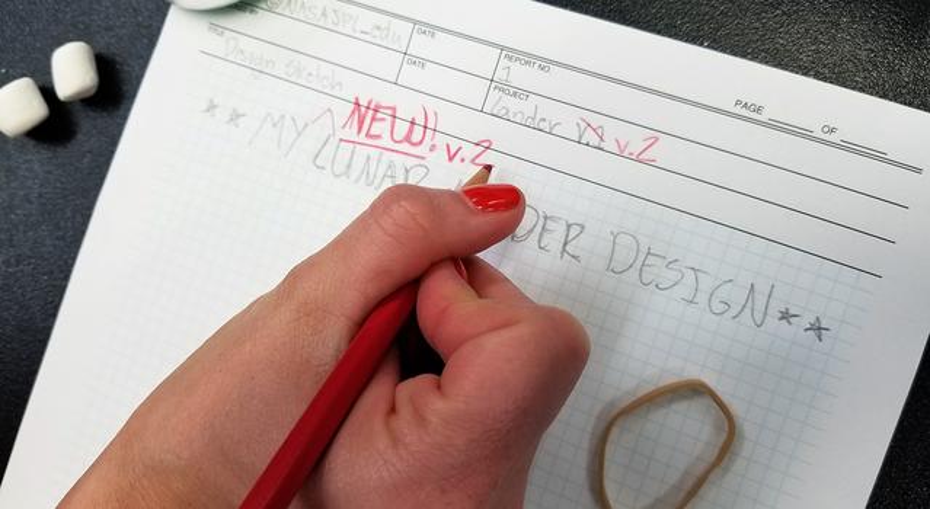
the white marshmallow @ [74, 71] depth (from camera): 28.4 centimetres.
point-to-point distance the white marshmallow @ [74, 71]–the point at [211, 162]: 4.1 centimetres.
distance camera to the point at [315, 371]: 22.0 centimetres.
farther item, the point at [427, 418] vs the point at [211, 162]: The point at [211, 162].
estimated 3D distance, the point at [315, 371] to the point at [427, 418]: 2.8 centimetres.
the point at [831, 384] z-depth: 24.5 centimetres.
